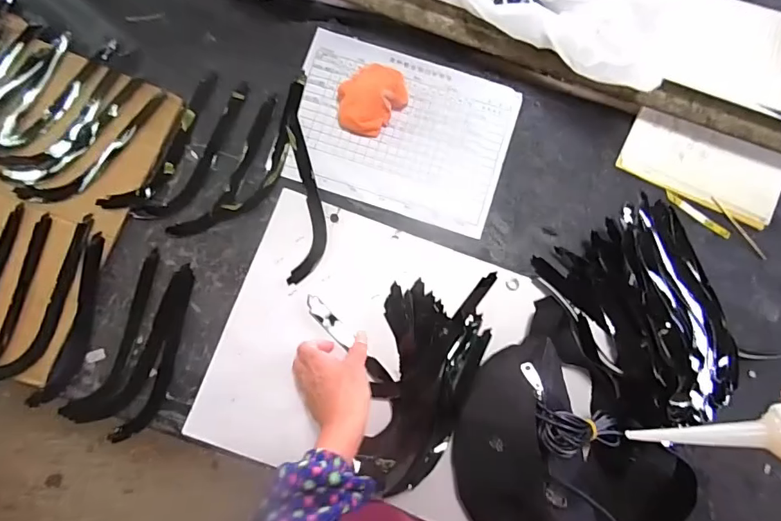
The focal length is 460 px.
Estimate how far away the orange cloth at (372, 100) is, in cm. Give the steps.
Edge pixels: (372, 63), (372, 138)
Real span ≈ 9.4 cm
Span in pixels = 138 − 63 = 75 px
Depth = focal length × real span ÷ span in pixels = 460 × 9.4 ÷ 75 = 57.7 cm
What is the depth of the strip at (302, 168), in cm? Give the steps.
Edge pixels: (302, 77), (307, 277)
Real span ≈ 25.4 cm
Span in pixels = √((307 − 302)² + (277 − 77)²) = 200 px
Depth = focal length × real span ÷ span in pixels = 460 × 25.4 ÷ 200 = 58.4 cm
